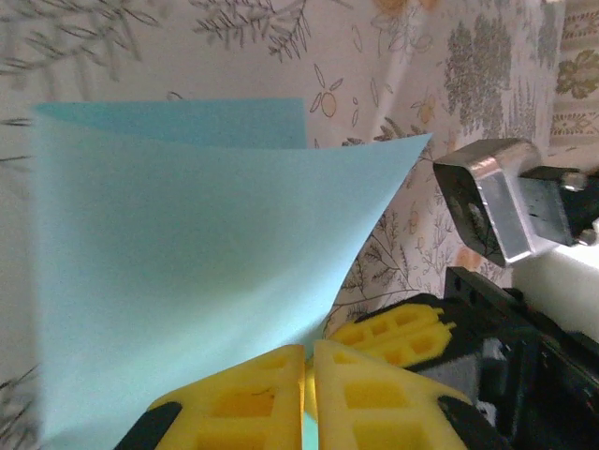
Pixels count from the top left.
What's the length of the vector from the point at (408, 292) to the point at (19, 247)?
[a] 0.419 m [b] 0.194 m
Answer: b
By how much does the camera's distance to the point at (366, 23) exceed its distance to the point at (527, 422)?
[a] 0.060 m [b] 0.029 m [c] 0.014 m
Answer: b
is the point at (408, 292) closer than 0.3 m to the camera
[a] Yes [b] No
Answer: a
Estimate the camera's range to the point at (6, 229).
[a] 0.050 m [b] 0.073 m [c] 0.156 m [d] 0.106 m
Answer: b
Guess how far the point at (159, 125) is from the lens.
[a] 0.043 m [b] 0.094 m
Answer: b
which one closer to camera, the point at (445, 39) or the point at (19, 247)?
[a] the point at (445, 39) [b] the point at (19, 247)
Answer: b
